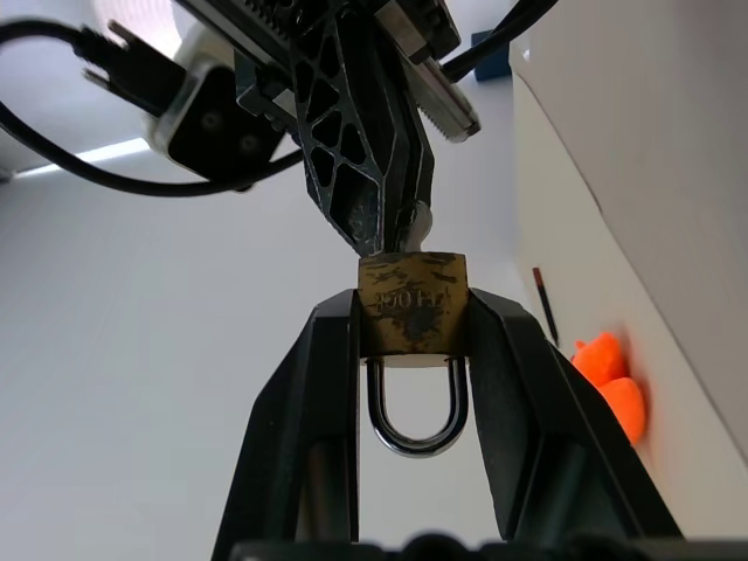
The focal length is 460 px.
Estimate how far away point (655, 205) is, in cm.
27.8
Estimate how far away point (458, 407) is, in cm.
9.1
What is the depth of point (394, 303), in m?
0.09
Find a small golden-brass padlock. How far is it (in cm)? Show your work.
Location: (411, 292)
Endpoints: (364, 309), (465, 309)
Span in pixels = 465 - 364 = 101 px
True span ≈ 2.1 cm
Depth = focal length · true span / span in pixels = 460 · 2.1 / 101 = 9.6 cm
